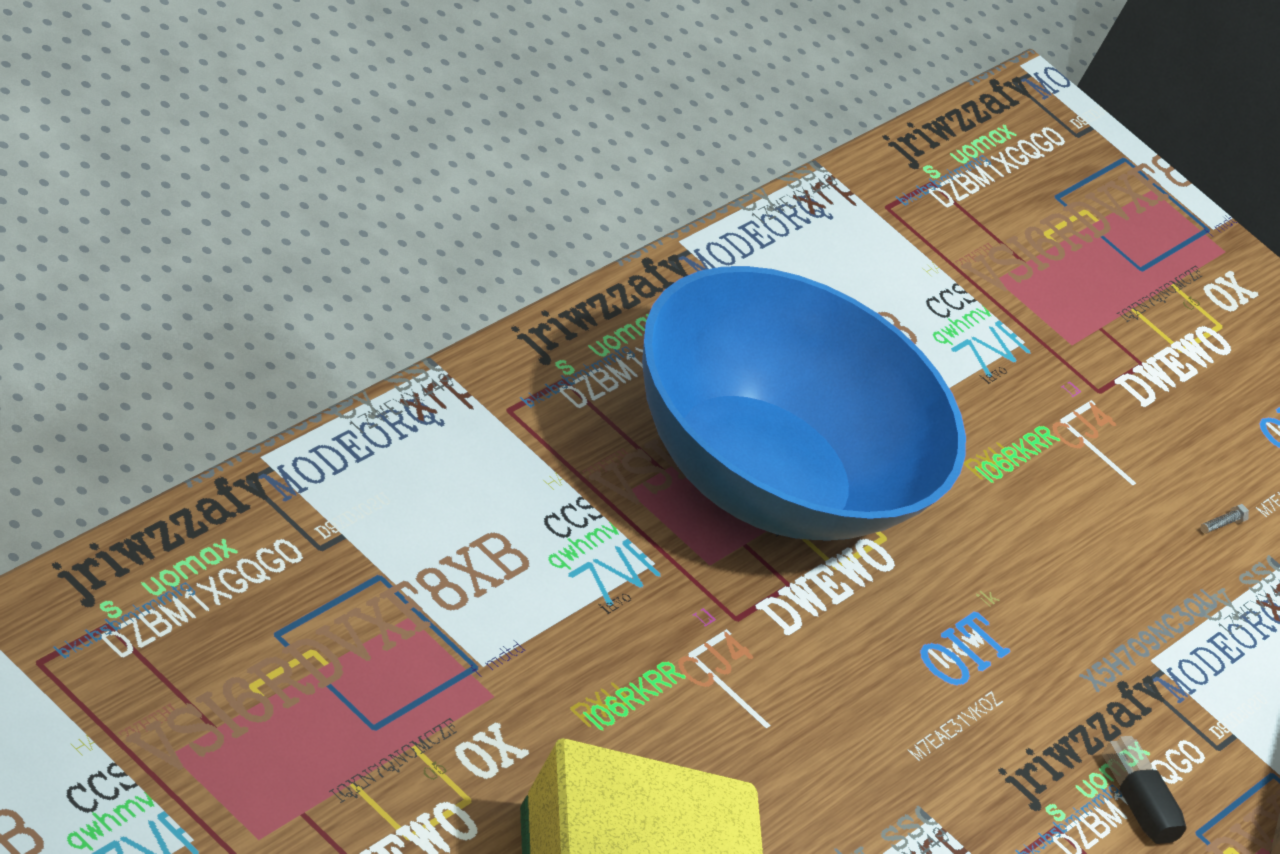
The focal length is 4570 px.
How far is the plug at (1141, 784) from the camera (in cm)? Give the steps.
Physical size: about 4.1 cm
Edges: (1116, 741), (1174, 841)
Apparent size = sqrt((1174 - 1116)^2 + (841 - 741)^2) = 116 px
Distance from the camera = focal length * physical size / apparent size = 4570 * 4.1 / 116 = 161.5 cm
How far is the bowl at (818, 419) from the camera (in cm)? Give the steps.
Physical size: about 11.8 cm
Edges: (645, 333), (951, 486)
Apparent size = sqrt((951 - 645)^2 + (486 - 333)^2) = 342 px
Distance from the camera = focal length * physical size / apparent size = 4570 * 11.8 / 342 = 157.7 cm
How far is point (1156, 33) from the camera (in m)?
2.912
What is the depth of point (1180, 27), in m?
2.900
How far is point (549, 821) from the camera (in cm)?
140.8
